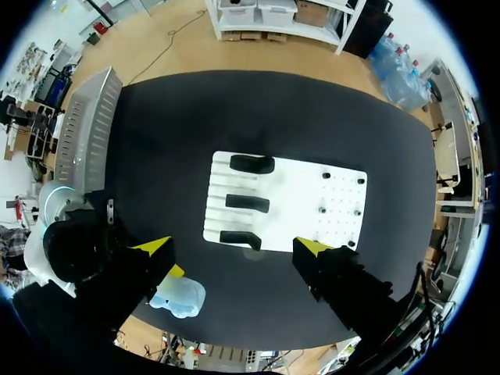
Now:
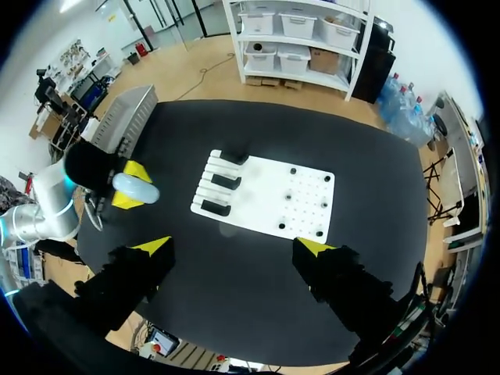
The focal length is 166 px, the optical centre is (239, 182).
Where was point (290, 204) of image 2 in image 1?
[323, 216]
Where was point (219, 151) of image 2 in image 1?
[225, 154]
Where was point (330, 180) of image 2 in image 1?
[364, 182]
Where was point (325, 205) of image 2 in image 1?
[358, 212]
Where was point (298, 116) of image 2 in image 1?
[319, 92]
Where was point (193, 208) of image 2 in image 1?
[208, 237]
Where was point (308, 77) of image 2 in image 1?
[294, 30]
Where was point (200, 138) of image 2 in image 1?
[192, 134]
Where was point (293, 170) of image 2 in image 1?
[326, 175]
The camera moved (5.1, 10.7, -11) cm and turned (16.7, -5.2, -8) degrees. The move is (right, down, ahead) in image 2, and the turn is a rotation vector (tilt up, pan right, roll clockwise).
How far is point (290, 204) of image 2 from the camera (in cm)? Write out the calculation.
In image 1: (323, 216)
Lens distortion: too large to triangulate
Depth ≈ 32.5 cm
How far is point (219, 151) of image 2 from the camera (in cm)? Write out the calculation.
In image 1: (225, 154)
Lens distortion: small
Corrected for the turn = (225, 154) rotated by (-16.7, 5.2, 8) degrees = (241, 202)
Disparity in y = 202 - 151 = 51 px
Pixels from centre = 202 - 182 = 20 px
Depth = (focal length × move down - pixels from centre × move ahead) / disparity = (166 × 10.7 - 20 × (-11)) / 51 = (1776.2 - (-220)) / 51 = 1996.2 / 51 = 39.1 cm
